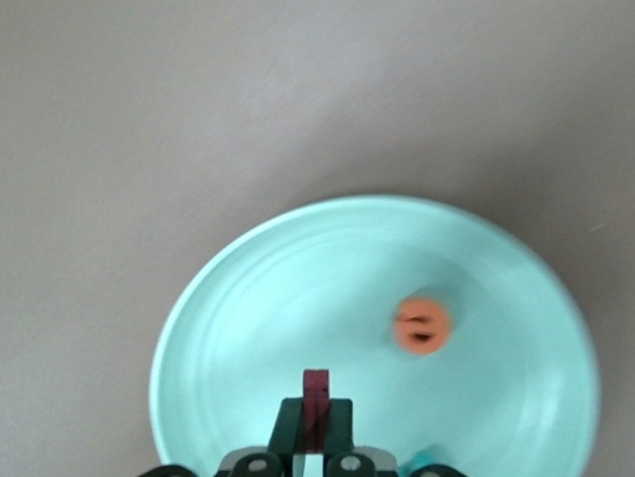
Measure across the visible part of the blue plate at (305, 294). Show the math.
Physical span ≈ 18.5 cm
Edge pixels: (167, 321), (596, 373)
Apparent span = √((596 − 167)² + (373 − 321)²) = 432 px
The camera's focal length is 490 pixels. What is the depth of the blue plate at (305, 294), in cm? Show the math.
Distance from the camera = focal length × physical span ÷ apparent span = 490 × 18.5 ÷ 432 = 21.0 cm
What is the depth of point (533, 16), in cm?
20.3
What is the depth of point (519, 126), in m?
0.211
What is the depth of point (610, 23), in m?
0.202
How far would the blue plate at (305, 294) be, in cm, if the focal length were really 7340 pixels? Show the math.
Distance from the camera = focal length × physical span ÷ apparent span = 7340 × 18.5 ÷ 432 = 314.3 cm
